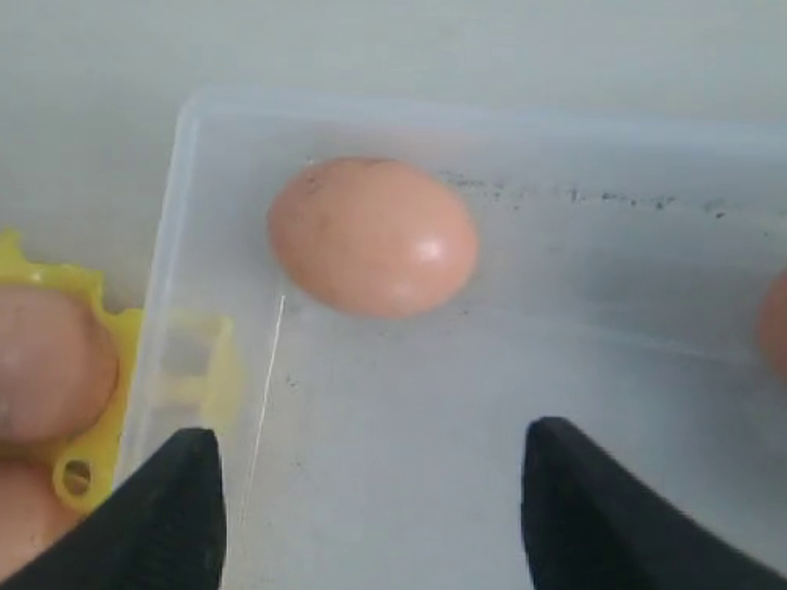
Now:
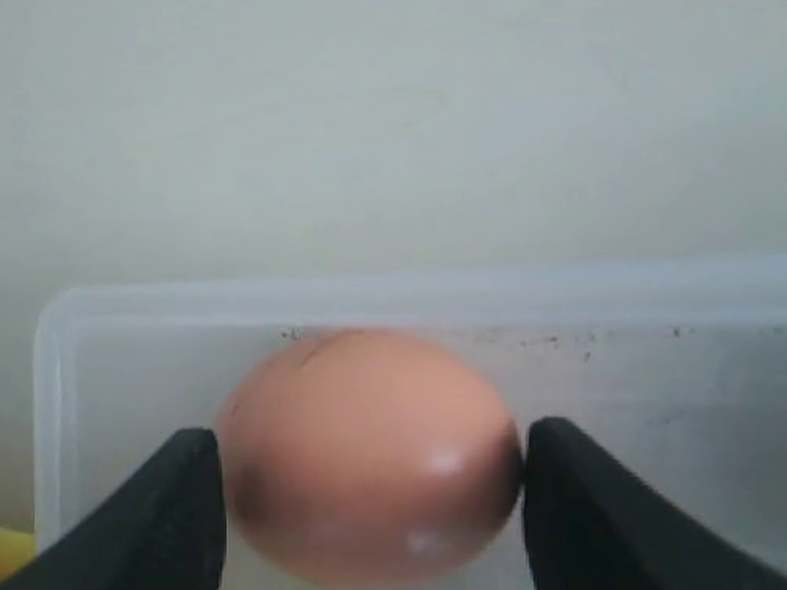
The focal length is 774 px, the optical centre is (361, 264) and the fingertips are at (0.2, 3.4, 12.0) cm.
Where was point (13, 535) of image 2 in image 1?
[75, 270]
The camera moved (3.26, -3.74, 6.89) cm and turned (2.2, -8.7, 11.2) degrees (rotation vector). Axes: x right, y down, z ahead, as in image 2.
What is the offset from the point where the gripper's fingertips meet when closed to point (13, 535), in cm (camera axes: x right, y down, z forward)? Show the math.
Same point in image 1: (75, 270)
Lens distortion: small
With the camera's turn undone = (75, 270) rotated by (-2.2, 8.7, -11.2) degrees = (210, 341)
Shift in x = 210 - 13 = 197 px
Pixels from centre = 210 - 361 = -151 px
Depth = (focal length × move right - pixels from centre × move ahead) / shift = (774 × 3.26 - (-151) × 6.89) / 197 = (2523.24 - (-1040.39)) / 197 = 3563.63 / 197 = 18.1 cm
Right of the camera = (x - centre x) × depth / focal length = (13 - 361) × 18.1 / 774 = -8.1 cm
Down from the camera = (y - centre y) × depth / focal length = (535 - 264) × 18.1 / 774 = 6.3 cm
Offset = (right, down, depth) - fingertips = (-8.1, 6.3, 18.1) - (0.2, 3.4, 12.0) = (-8.3, 2.9, 6.1) cm
Between the fingers? no
